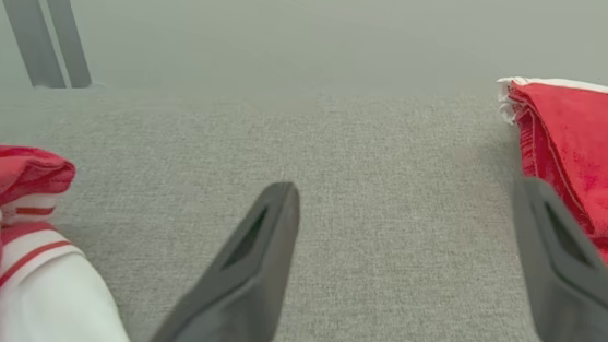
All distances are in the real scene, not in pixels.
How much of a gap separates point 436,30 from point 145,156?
50.0 centimetres

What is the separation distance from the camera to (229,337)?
80 millimetres

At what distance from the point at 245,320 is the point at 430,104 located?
0.370 meters

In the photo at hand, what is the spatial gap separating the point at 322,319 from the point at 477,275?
0.081m

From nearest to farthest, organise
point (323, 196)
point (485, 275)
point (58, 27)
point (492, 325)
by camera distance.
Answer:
point (492, 325) < point (485, 275) < point (323, 196) < point (58, 27)

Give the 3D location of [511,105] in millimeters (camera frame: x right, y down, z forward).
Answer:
(131, -41, 325)

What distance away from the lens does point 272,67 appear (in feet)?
2.516

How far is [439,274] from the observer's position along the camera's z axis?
0.263m

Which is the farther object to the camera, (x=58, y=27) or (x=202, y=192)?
(x=58, y=27)

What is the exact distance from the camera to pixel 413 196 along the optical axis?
317 mm

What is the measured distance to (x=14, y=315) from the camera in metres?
0.214

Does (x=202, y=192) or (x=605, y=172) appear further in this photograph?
(x=202, y=192)

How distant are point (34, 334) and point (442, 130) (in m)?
0.279

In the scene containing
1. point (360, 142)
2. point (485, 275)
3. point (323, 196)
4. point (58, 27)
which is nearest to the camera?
point (485, 275)

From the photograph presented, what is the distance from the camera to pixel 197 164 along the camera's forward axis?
34.9 centimetres

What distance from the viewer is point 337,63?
761 millimetres

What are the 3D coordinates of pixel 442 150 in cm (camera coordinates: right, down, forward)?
(9.5, -1.4, 36.2)

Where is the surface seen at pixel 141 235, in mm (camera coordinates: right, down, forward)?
(-82, 33, 293)

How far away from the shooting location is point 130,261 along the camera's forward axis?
278 millimetres

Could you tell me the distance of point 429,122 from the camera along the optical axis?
1.308ft

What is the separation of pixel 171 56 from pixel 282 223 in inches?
27.80

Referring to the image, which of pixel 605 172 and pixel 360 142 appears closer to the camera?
pixel 605 172
